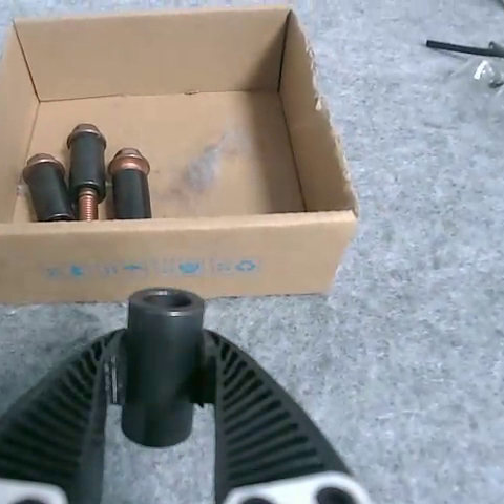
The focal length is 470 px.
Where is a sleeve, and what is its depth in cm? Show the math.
Pixel: (162, 389)
Edge pixels: (125, 367), (203, 367)
Size in the image = 203 - 125 = 78 px
Real size ~ 2.0 cm
Depth = focal length * real size / size in the image = 470 * 2.0 / 78 = 12.1 cm
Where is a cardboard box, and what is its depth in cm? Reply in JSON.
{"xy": [154, 263], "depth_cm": 18.3}
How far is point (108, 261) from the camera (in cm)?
18.2
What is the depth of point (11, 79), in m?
0.245
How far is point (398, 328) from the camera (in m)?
0.196
